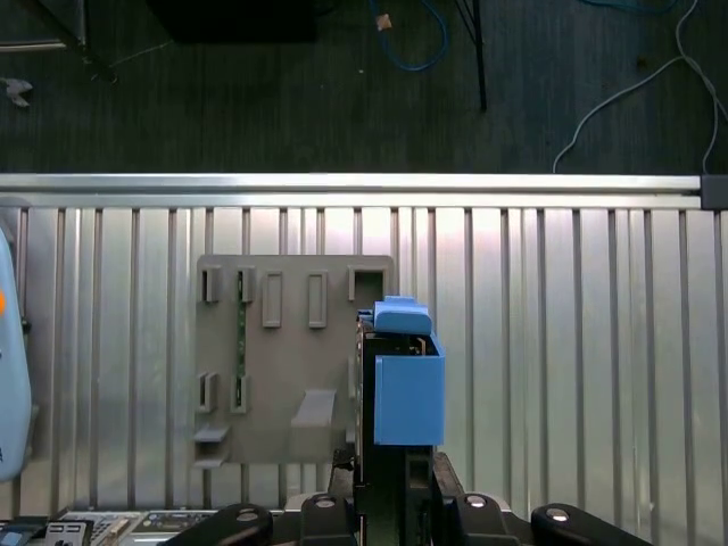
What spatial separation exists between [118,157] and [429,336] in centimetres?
141.3

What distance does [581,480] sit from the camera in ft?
1.579

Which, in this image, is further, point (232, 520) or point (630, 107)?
point (630, 107)

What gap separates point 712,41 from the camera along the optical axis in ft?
4.492

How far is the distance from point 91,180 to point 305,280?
0.253 m

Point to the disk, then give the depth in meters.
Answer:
(408, 399), 0.122 meters

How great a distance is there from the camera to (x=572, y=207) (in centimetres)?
49.1

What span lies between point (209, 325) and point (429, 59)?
1.171 metres

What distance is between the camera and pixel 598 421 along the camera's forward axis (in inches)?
19.06

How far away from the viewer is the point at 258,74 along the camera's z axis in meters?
1.316

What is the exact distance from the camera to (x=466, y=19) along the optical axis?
1.314 m

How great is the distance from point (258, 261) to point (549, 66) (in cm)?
126.7

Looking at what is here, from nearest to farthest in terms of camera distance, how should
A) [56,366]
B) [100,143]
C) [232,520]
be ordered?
[232,520]
[56,366]
[100,143]

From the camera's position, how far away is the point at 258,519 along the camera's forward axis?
0.330 ft

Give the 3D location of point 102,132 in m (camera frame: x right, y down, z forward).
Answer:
(-0.758, -0.425, 1.293)

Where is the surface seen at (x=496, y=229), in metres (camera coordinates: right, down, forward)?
(0.144, -0.054, 0.489)

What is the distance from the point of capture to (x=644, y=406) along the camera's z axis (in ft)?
1.596

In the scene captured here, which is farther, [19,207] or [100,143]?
[100,143]
